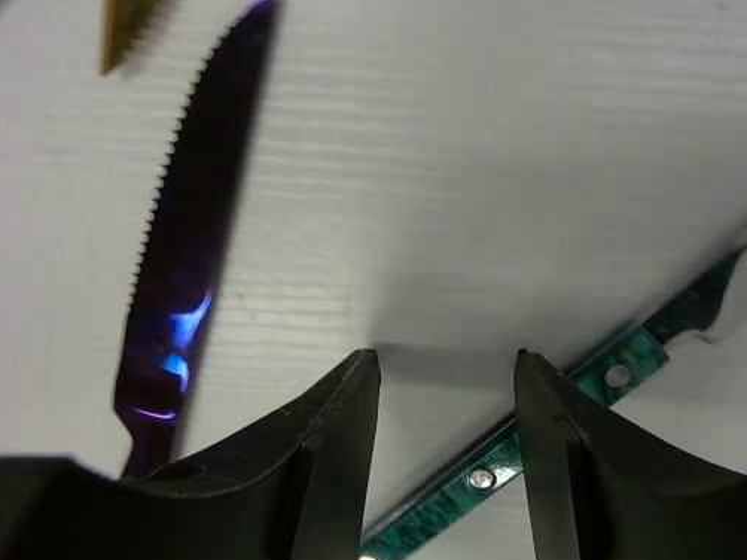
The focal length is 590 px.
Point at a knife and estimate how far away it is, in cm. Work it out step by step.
Pixel: (186, 239)
Endpoints: (149, 224), (226, 241)
Apparent span = √((226 - 149)² + (241 - 224)²) = 79 px
True span ≈ 2.0 cm
Depth = focal length × true span / apparent span = 590 × 2.0 / 79 = 14.9 cm
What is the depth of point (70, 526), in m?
0.04
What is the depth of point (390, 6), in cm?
12.2
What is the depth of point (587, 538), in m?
0.07
